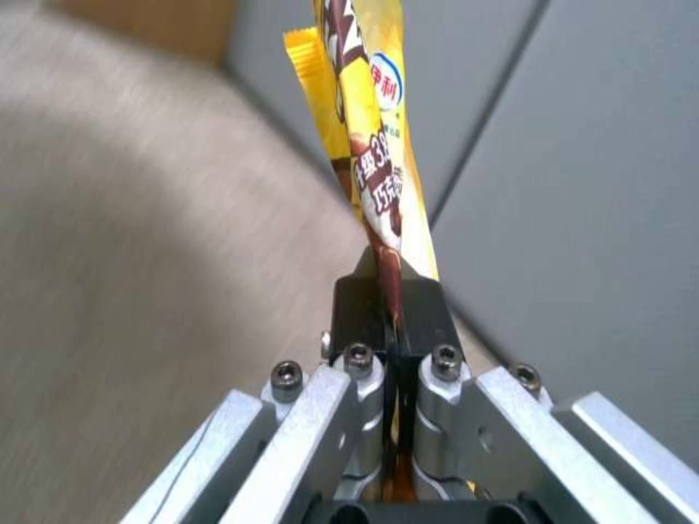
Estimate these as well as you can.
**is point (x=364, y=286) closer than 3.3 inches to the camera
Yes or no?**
No.

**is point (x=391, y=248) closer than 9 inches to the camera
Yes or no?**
Yes.

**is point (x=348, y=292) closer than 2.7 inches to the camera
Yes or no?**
No.

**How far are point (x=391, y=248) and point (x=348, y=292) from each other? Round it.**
2 centimetres.

